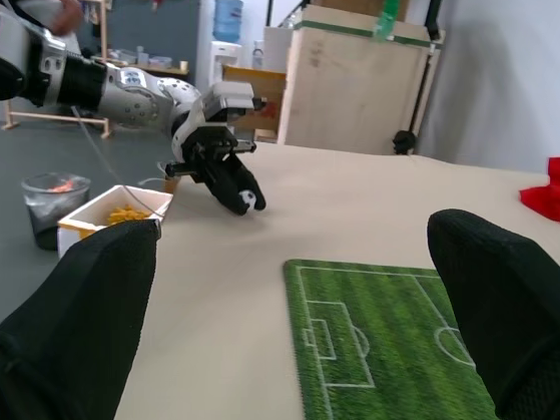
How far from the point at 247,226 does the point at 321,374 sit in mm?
191

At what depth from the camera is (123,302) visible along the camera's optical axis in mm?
78

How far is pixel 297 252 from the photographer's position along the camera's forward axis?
0.362 m

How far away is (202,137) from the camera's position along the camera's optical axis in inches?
15.84

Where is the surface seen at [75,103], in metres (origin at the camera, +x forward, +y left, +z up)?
(0.391, 0.205, 0.107)

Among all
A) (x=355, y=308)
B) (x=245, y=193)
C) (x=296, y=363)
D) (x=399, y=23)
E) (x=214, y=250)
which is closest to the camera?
(x=296, y=363)

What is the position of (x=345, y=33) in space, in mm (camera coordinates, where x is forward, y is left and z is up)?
(1120, -186, 508)

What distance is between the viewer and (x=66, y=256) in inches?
2.89

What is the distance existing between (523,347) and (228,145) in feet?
1.189

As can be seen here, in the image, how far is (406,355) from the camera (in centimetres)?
25.7

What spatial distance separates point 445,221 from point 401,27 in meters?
1.168

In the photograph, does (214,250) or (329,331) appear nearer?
(329,331)

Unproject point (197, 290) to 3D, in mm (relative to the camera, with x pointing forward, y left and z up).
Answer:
(290, 60, -58)

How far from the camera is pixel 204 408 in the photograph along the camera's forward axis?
201 mm

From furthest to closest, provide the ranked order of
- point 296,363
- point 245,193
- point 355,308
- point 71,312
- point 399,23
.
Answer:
point 399,23 → point 245,193 → point 355,308 → point 296,363 → point 71,312

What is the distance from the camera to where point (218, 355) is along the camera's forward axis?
23.5cm

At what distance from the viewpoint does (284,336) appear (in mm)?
258

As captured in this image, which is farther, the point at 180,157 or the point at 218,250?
the point at 180,157

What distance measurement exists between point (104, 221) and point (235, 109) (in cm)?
145.9

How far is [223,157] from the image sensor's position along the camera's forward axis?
414 mm

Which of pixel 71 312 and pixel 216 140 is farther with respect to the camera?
pixel 216 140

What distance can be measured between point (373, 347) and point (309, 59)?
3.461 ft

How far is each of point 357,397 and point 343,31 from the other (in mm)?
1098
